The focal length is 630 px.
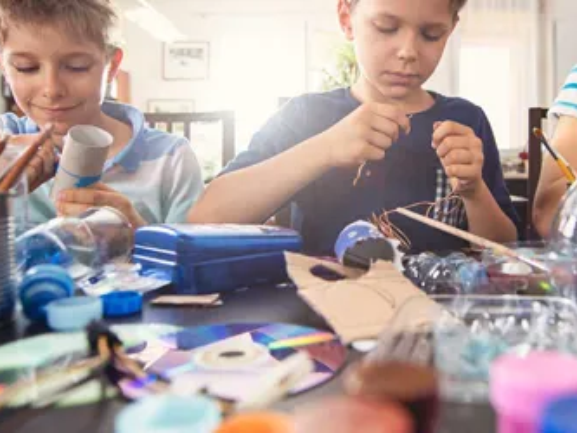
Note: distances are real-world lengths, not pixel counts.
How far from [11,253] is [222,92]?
4516 mm

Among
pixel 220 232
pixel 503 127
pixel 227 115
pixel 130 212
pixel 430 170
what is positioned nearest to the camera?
pixel 220 232

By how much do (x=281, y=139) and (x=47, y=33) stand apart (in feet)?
1.32

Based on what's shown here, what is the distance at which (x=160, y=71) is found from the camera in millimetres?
4913

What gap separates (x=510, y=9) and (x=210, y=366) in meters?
4.16

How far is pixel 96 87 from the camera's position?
115 cm

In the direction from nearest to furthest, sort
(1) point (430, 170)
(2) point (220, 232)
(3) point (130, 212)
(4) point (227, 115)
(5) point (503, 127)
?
(2) point (220, 232) → (3) point (130, 212) → (1) point (430, 170) → (4) point (227, 115) → (5) point (503, 127)

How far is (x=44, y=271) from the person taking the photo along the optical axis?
53 centimetres

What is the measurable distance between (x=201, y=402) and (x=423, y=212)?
0.88m

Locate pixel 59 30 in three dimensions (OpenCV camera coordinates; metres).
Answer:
(-0.36, -0.30, 1.11)

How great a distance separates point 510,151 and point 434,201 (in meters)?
2.86

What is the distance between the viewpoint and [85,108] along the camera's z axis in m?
1.16

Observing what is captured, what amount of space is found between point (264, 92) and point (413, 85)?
12.5ft

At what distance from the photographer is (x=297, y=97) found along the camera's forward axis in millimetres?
1233

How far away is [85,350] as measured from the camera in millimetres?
401

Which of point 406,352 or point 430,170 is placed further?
point 430,170

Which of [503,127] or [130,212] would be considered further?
[503,127]

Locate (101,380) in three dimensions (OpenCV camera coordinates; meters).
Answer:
(-0.09, 0.09, 0.35)

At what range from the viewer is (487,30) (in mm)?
3981

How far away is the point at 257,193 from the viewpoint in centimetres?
99

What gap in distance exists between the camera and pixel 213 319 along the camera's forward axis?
0.50m

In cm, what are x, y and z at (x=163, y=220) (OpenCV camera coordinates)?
(-23, 1, 124)

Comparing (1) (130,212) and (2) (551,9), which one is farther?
(2) (551,9)
